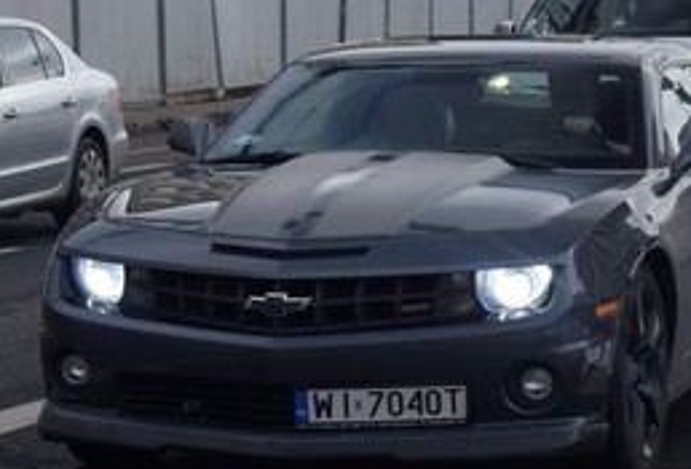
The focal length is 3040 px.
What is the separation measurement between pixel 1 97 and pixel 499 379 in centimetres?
1061

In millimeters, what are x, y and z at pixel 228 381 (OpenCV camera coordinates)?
(-334, 422, 8704)

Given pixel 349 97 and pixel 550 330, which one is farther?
pixel 349 97

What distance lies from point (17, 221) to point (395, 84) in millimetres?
10899

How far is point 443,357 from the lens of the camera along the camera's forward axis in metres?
8.65

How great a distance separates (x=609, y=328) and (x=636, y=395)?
1.14 feet

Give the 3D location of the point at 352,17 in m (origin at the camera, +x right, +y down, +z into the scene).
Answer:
(0.10, -3.25, 45.55)

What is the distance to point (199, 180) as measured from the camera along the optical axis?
972 centimetres

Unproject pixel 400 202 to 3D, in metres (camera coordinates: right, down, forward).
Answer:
(0.16, -0.10, 9.10)

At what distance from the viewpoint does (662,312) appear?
961 cm

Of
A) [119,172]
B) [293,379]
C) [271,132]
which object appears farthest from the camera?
[119,172]

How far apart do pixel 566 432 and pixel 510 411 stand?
18cm

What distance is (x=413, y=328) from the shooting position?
8696 millimetres

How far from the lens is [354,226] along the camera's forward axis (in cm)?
887

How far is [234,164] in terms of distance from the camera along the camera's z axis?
33.0ft

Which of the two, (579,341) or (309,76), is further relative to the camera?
(309,76)

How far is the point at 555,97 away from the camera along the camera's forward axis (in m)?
10.3

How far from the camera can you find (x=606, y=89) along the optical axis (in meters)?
10.3

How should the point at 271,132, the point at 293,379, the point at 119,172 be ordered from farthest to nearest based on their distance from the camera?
1. the point at 119,172
2. the point at 271,132
3. the point at 293,379

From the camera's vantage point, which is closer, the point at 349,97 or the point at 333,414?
the point at 333,414

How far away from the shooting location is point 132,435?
8.93m

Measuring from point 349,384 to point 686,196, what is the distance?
189cm

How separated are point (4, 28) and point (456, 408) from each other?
11265mm
